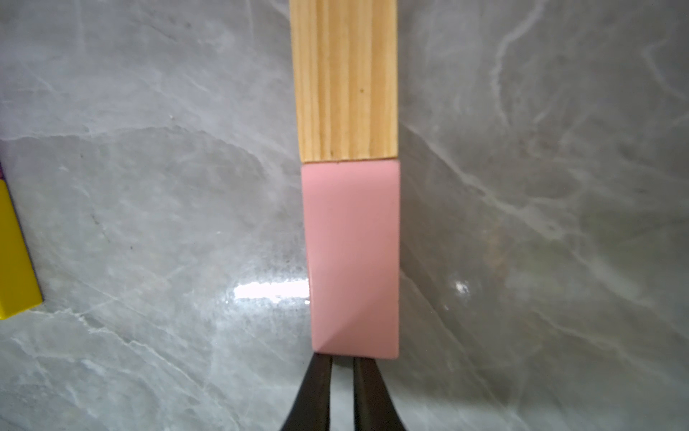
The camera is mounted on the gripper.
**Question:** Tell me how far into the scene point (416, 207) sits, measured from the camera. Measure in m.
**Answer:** 0.085 m.

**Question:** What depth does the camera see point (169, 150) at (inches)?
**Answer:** 3.8 in.

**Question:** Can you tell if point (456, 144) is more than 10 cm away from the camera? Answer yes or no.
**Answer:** No.

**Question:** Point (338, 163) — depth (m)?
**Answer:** 0.071 m.

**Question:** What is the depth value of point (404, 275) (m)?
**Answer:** 0.090 m.

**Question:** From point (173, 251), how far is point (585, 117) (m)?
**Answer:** 0.154 m.

